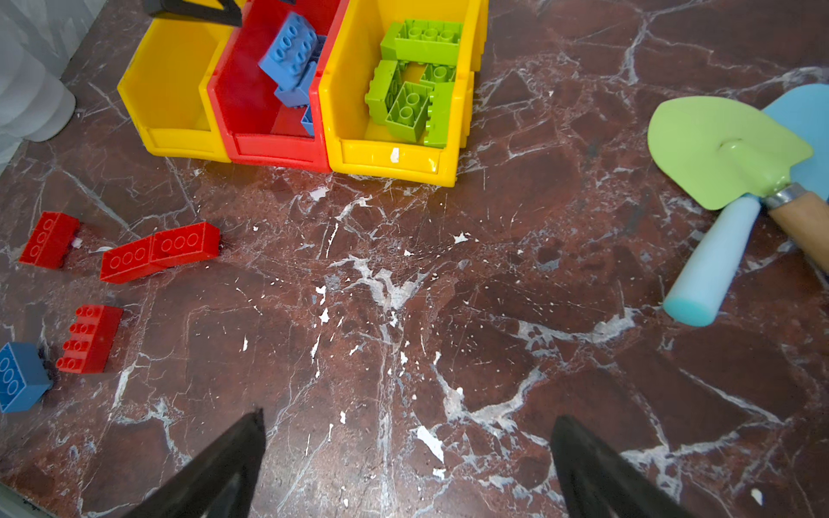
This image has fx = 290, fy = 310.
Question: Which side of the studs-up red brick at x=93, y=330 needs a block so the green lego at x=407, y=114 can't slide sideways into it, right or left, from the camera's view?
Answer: right

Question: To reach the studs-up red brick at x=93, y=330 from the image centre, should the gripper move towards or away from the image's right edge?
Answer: away from

